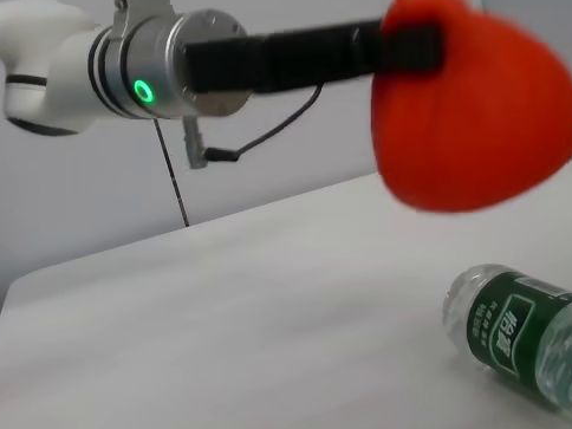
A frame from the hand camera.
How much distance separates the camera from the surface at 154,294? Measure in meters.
The surface at 154,294 appears at a camera distance of 0.67 meters.
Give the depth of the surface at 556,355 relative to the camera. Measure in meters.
From the viewpoint of this photo, the surface at 556,355 is 0.35 meters away.
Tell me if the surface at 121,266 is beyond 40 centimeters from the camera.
yes
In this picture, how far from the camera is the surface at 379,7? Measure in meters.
From the viewpoint of this photo, the surface at 379,7 is 0.83 meters away.
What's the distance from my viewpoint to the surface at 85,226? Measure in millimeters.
The distance from the camera to the surface at 85,226 is 826 millimeters.
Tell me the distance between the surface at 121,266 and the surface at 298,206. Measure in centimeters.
From the surface at 121,266 to the surface at 298,206 it is 20 centimeters.
